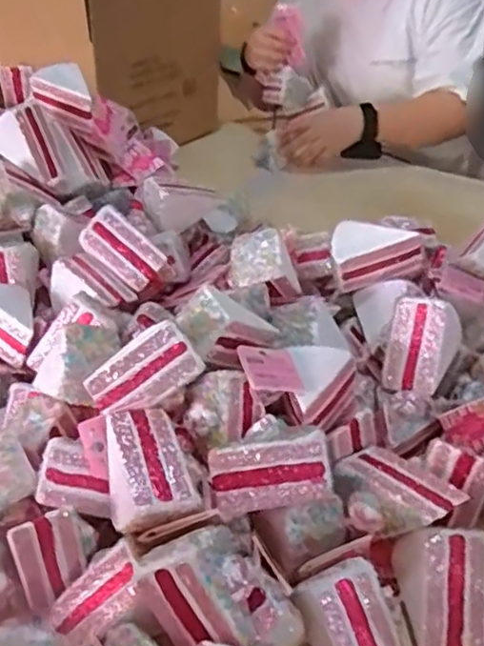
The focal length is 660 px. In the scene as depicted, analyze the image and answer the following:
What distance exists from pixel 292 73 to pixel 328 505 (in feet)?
3.418

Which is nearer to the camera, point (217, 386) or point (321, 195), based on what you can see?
point (217, 386)

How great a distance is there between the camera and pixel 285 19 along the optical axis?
54.07 inches

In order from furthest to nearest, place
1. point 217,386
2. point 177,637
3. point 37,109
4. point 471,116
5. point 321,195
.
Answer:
point 471,116 → point 321,195 → point 37,109 → point 217,386 → point 177,637

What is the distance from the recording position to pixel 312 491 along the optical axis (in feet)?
1.661

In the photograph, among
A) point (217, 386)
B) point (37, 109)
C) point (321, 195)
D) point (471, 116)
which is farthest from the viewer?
point (471, 116)

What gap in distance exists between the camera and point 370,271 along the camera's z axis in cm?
74.1

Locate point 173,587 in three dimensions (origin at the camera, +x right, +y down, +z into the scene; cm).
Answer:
(-4.6, 17.6, 42.9)

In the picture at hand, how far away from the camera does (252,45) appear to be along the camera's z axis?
1.427 metres

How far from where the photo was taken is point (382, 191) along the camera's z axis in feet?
3.930

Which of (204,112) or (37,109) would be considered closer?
(37,109)

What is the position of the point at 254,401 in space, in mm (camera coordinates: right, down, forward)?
(10, 65, 545)

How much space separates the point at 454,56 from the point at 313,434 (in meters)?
1.067

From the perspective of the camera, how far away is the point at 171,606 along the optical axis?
0.432 m

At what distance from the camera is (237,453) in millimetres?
510

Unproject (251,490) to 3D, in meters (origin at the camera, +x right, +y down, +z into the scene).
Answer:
(0.006, 0.128, 0.503)

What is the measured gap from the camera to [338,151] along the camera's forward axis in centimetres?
127.3

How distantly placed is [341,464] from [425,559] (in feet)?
0.317

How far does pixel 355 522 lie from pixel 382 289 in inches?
11.83

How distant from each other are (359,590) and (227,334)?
0.761 feet

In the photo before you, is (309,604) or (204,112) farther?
(204,112)

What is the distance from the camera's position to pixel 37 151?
832 mm

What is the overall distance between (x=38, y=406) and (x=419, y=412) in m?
0.351
